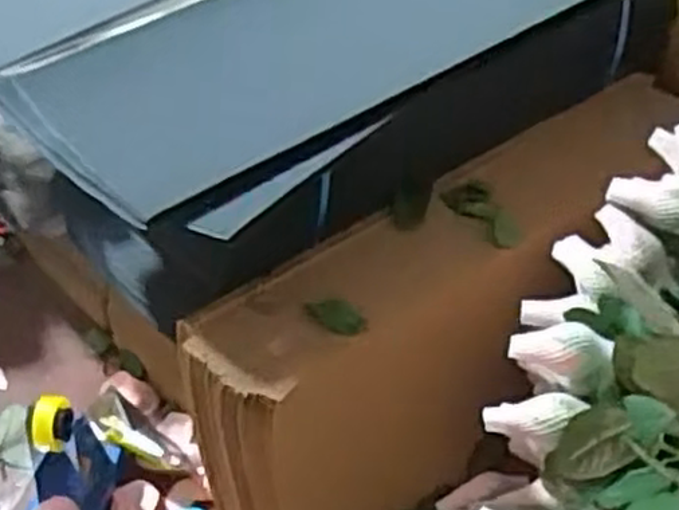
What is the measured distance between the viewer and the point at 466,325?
701 mm

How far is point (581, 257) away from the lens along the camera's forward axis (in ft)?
2.439

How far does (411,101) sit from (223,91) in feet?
0.812

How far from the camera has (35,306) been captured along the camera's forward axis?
3.355 ft

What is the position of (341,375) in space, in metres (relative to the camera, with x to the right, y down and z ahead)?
(0.001, 0.089, 0.688)

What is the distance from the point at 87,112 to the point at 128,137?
47mm

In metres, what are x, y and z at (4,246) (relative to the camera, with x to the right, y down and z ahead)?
(-0.399, -0.011, 1.091)

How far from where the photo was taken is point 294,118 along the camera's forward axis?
934 mm

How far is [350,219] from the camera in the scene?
76.1cm

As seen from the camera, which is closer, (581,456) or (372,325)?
(581,456)

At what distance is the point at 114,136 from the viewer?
93.7 centimetres

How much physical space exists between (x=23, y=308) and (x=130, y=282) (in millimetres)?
278

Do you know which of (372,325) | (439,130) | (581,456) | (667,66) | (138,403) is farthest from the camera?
(667,66)

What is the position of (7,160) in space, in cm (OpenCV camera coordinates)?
(-30.3, -8.6, 84.2)

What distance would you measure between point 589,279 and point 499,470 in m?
0.179

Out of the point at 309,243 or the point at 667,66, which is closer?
the point at 309,243

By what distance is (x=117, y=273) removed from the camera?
32.05 inches

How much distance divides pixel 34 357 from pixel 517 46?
1.890ft

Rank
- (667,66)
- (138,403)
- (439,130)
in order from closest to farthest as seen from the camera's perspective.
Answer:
(439,130) < (138,403) < (667,66)

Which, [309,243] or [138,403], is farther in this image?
[138,403]

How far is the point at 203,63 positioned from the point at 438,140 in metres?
0.254

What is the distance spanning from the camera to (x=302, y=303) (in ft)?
2.350

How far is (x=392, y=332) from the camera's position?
698 mm
